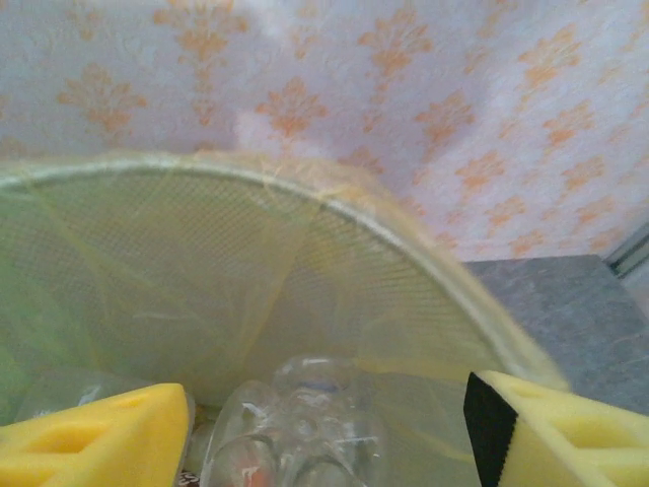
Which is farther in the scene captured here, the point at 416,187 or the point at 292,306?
the point at 416,187

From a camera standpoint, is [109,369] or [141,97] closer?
[109,369]

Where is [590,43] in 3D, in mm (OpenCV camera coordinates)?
(228, -169, 333)

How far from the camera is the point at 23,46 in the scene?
0.832ft

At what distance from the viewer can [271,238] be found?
0.200 m

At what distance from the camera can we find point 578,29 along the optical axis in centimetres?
32.1

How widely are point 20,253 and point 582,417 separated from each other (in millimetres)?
202

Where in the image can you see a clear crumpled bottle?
(294, 416)

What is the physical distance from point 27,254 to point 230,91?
7.45 inches

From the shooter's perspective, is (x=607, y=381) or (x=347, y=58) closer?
(x=347, y=58)

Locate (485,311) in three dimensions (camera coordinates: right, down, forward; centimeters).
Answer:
(6.2, 2.5, 14.8)

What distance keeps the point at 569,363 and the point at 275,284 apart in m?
0.438

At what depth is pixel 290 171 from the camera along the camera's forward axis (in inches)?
7.04

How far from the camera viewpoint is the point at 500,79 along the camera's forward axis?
344mm

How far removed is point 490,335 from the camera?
0.472 ft

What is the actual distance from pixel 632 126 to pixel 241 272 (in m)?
0.448

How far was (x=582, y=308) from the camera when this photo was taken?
21.44 inches

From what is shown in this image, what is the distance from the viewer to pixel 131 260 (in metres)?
0.203
